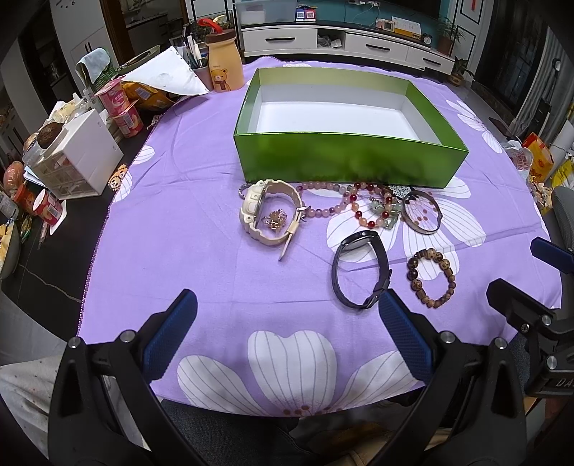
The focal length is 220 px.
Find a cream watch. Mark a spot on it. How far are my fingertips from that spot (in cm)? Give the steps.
Where the fingertips would meet: pixel (286, 284), depth ~ 13.1 cm
Cream watch: pixel (250, 212), depth ~ 20.1 cm
Forward = object depth - fingertip depth = 20.1 - 13.1 = 7.0 cm
Right of the fingertips ~ -3.3 cm
Down from the fingertips ~ -4.8 cm
Straight-line distance = sqrt(forward**2 + right**2 + down**2) = sqrt(7.0**2 + (-3.3)**2 + (-4.8)**2) = 9.1 cm
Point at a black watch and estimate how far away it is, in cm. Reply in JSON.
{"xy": [361, 238], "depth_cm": 19.0}
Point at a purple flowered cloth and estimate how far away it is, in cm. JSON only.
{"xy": [272, 343], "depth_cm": 17.4}
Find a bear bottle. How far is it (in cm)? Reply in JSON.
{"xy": [226, 68], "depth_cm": 35.1}
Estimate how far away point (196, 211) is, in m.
0.24
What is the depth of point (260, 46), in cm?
134.8
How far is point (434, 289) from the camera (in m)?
0.19
